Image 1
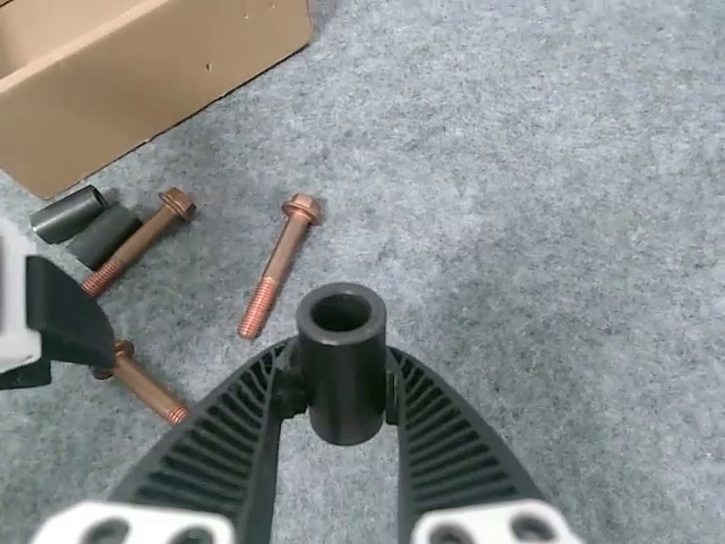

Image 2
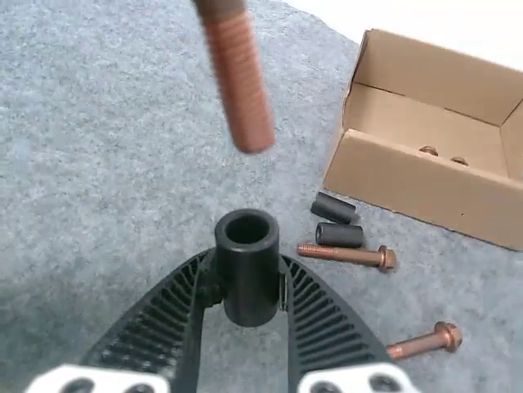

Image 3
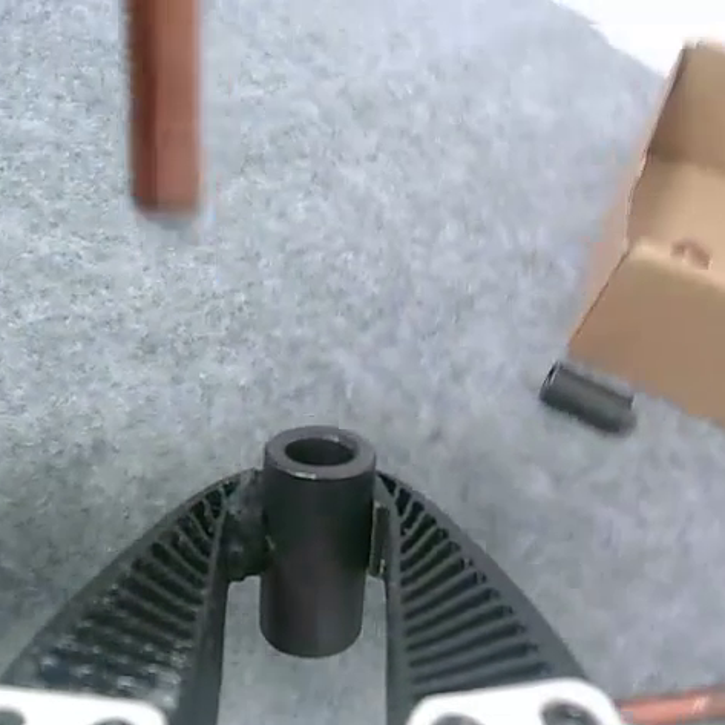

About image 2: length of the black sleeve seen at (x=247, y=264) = 4.2 cm
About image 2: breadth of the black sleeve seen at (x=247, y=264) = 2.0 cm
